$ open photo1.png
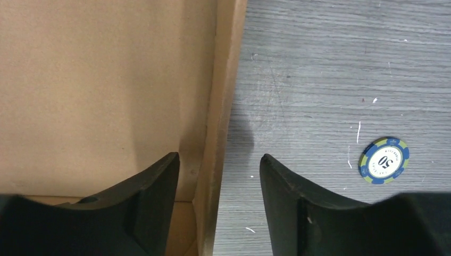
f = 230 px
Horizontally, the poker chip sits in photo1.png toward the right.
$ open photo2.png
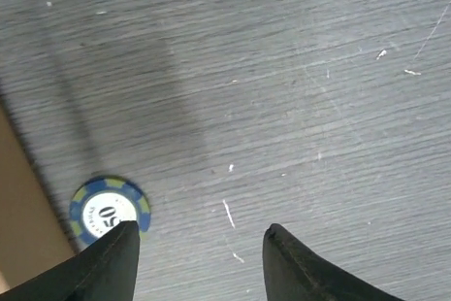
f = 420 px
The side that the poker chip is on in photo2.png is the left.
